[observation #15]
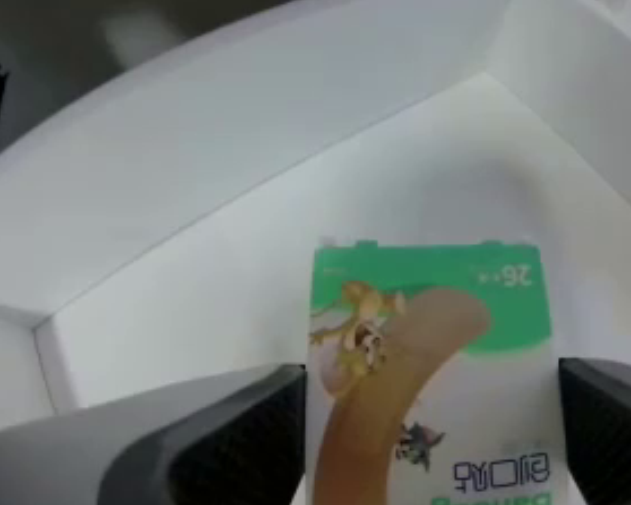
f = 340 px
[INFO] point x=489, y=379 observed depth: 0.097 m
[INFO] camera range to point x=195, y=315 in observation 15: 0.179 m
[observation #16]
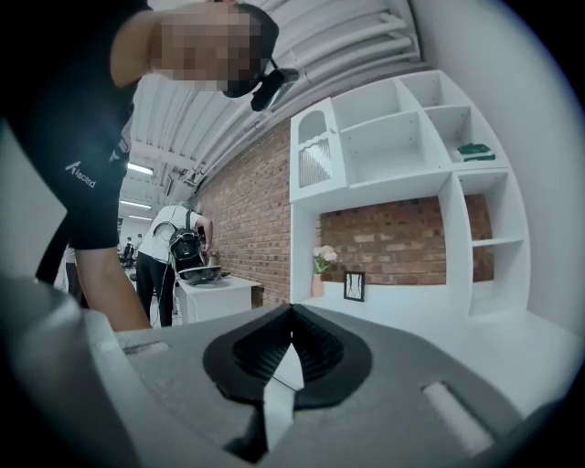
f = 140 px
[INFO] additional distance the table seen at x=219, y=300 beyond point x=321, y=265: 0.140 m
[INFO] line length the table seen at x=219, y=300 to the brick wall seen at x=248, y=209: 0.998 m
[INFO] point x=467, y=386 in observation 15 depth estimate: 0.099 m
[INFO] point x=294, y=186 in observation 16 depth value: 0.704 m
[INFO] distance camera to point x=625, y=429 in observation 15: 0.058 m
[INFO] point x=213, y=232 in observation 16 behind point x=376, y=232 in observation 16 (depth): 1.356 m
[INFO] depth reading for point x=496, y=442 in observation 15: 0.094 m
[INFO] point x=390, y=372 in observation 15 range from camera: 0.107 m
